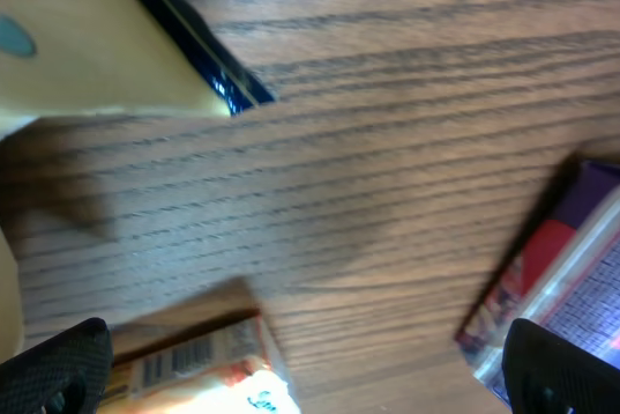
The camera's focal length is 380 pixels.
The packet at (582,282): still ahead of the fingertips after they advance 0.1 m in the direction they face? Answer yes or no.

no

